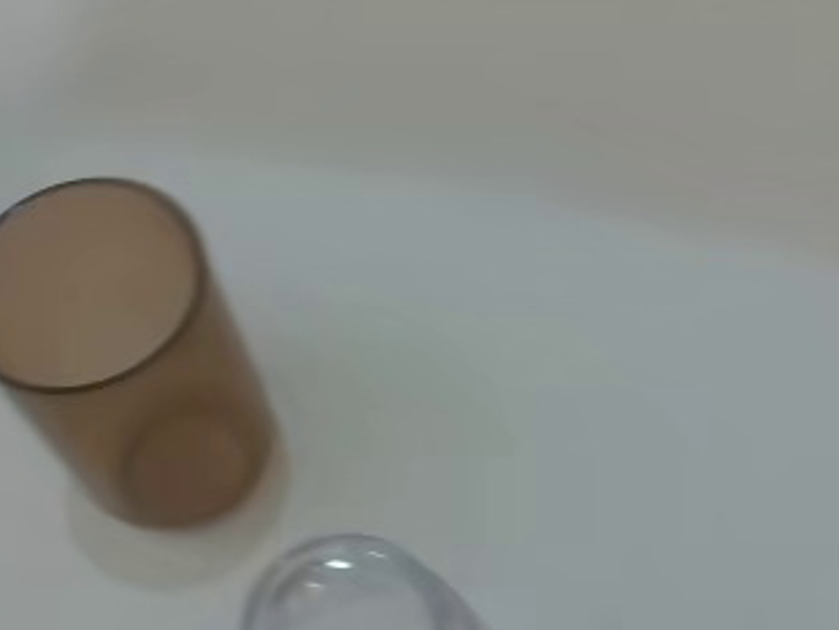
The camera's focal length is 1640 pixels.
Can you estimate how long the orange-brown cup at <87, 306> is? Approximately 10.7 centimetres.
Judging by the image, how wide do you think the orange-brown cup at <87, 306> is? Approximately 5.8 centimetres.
